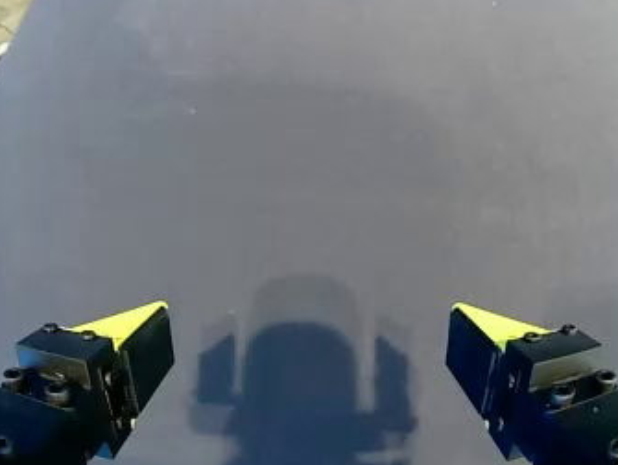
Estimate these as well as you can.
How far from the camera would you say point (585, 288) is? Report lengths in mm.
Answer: The camera is 235 mm from point (585, 288).
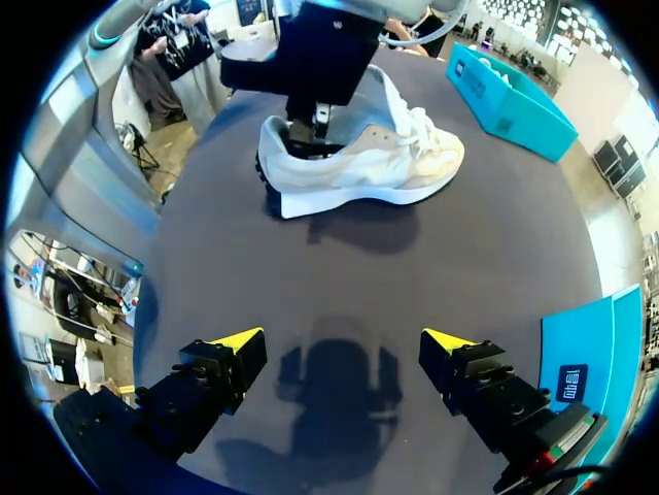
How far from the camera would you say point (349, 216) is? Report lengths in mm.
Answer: The camera is 276 mm from point (349, 216).
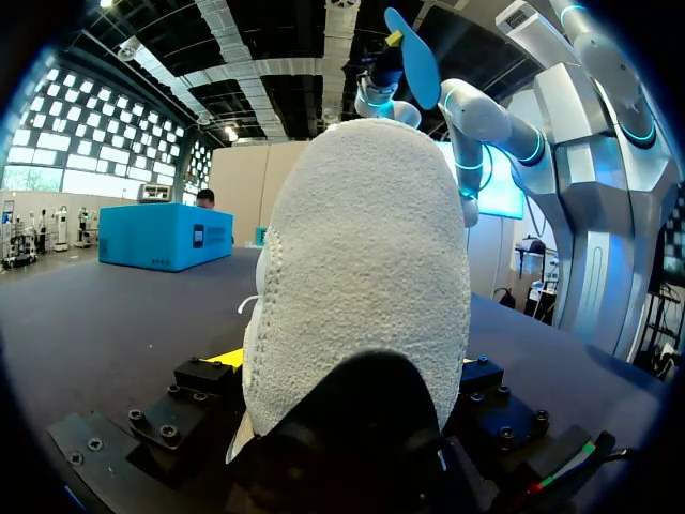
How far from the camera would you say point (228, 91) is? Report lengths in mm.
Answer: The camera is 4061 mm from point (228, 91).
